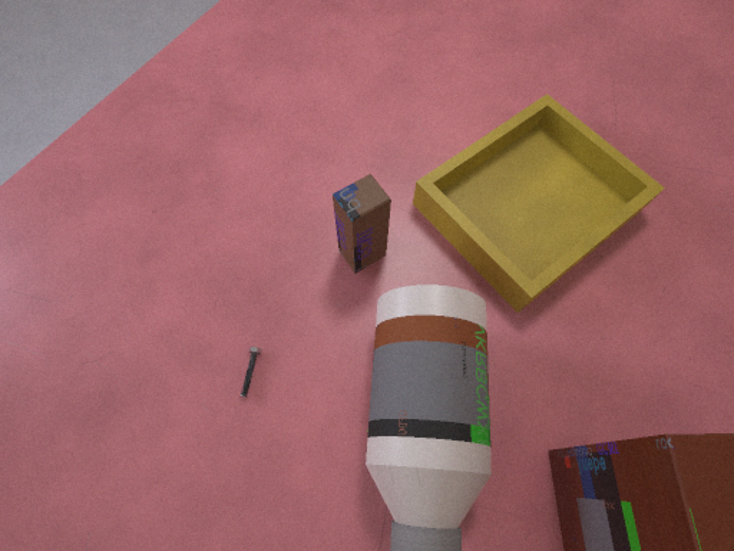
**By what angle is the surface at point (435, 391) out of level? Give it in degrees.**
2 deg.

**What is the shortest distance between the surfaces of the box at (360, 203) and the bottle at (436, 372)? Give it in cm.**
3.1 cm.

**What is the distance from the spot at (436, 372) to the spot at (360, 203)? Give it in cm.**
8.8 cm.

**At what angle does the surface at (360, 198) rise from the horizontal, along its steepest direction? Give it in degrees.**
0 deg.

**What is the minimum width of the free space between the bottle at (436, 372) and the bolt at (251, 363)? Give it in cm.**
6.6 cm.

